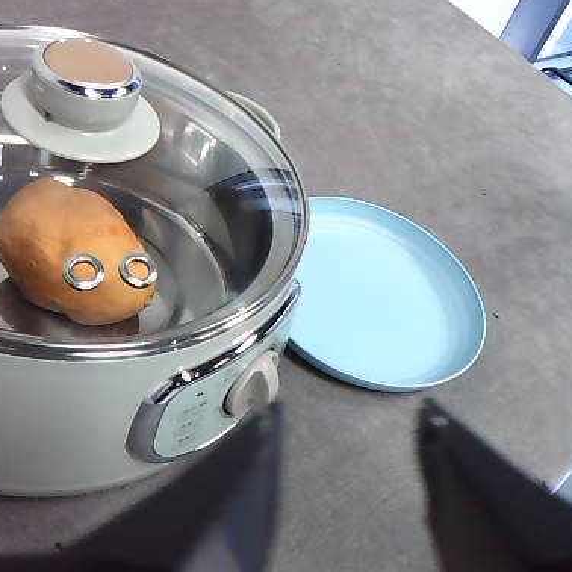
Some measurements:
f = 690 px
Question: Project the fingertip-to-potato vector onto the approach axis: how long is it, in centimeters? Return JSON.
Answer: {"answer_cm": 22.7}

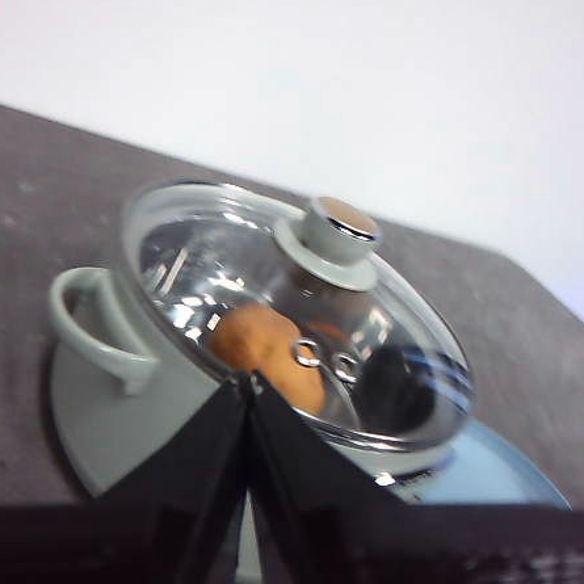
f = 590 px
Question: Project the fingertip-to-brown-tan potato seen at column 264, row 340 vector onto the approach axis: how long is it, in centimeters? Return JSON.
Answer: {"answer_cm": 21.9}

